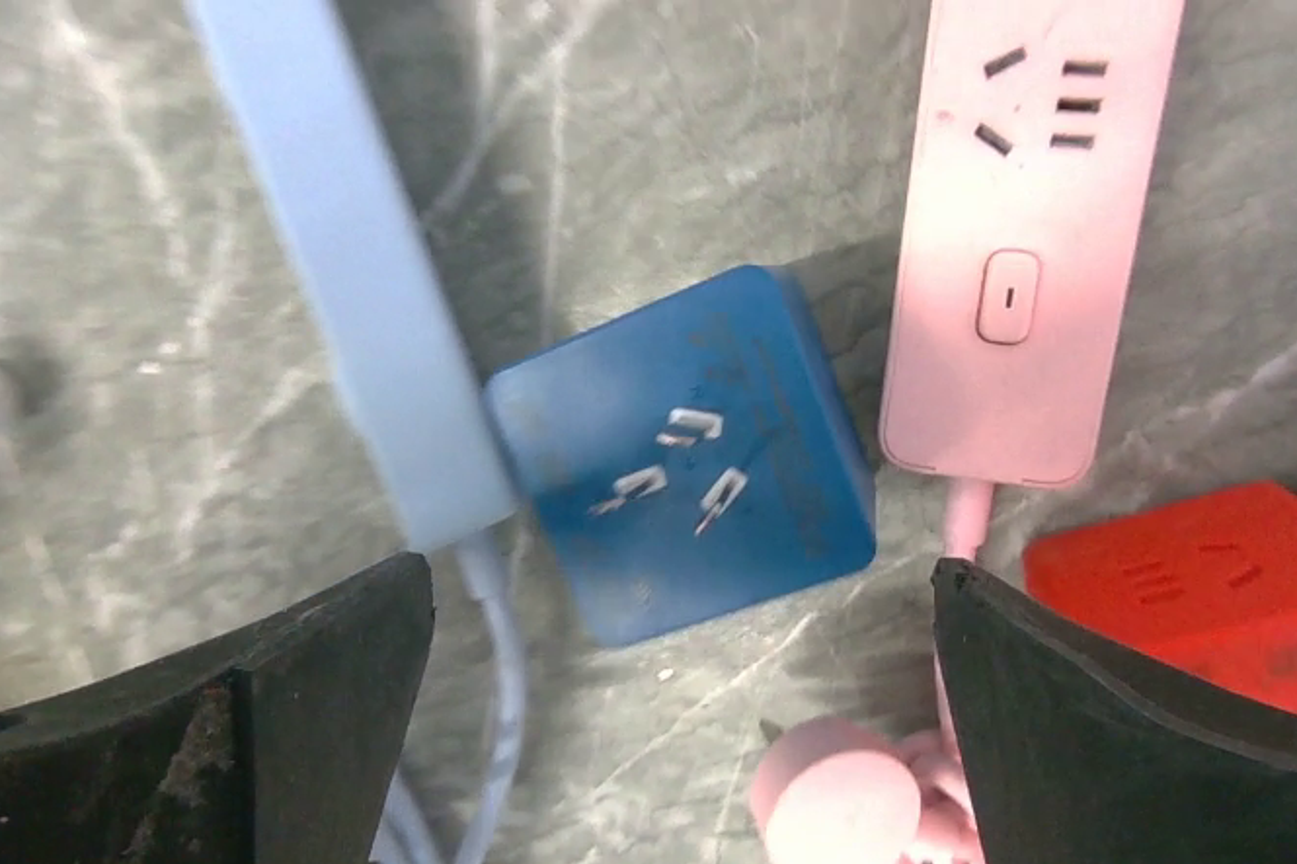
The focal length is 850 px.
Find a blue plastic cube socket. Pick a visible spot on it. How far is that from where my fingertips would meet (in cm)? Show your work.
Where the fingertips would meet: at (678, 570), depth ≈ 14.9 cm
Blue plastic cube socket: at (607, 408), depth ≈ 15.7 cm
Ahead = object depth - fingertip depth = 15.7 - 14.9 = 0.8 cm
Right of the fingertips ≈ -1.4 cm
Down from the fingertips ≈ -2.9 cm
Total distance = √(ahead² + right² + down²) = √(0.8² + (-1.4)² + (-2.9)²) = 3.3 cm
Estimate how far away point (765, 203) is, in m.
0.201
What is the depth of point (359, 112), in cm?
17.5
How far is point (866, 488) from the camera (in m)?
0.169
